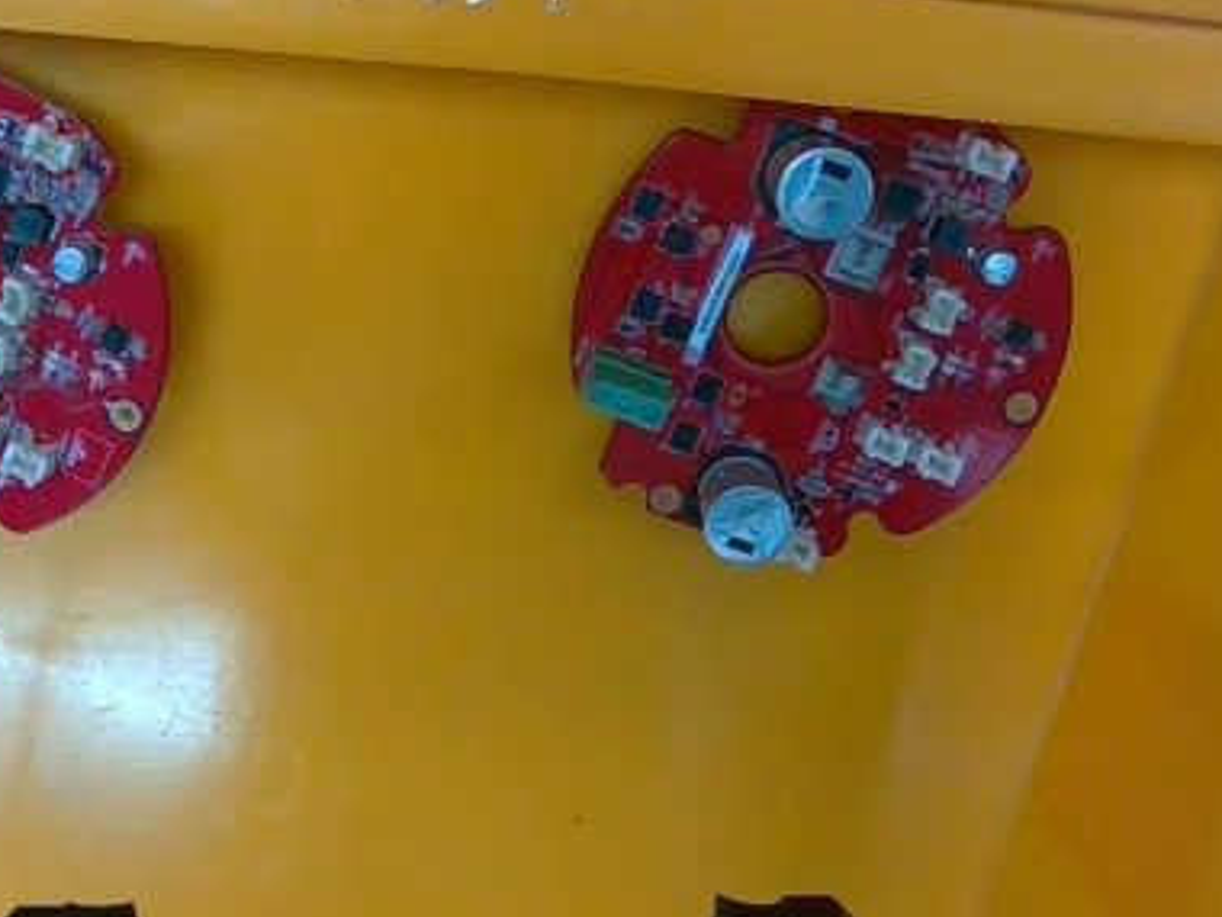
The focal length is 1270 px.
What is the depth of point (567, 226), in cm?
23.6
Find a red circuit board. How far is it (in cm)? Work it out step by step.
Pixel: (934, 223)
Opposite edges: (573, 318), (1064, 357)
Span in the image = √((1064 - 573)² + (357 - 318)²) = 493 px
Real span ≈ 9.2 cm
Depth = focal length · real span / span in the image = 1270 · 9.2 / 493 = 23.7 cm
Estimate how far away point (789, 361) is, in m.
0.240
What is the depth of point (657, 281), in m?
0.236
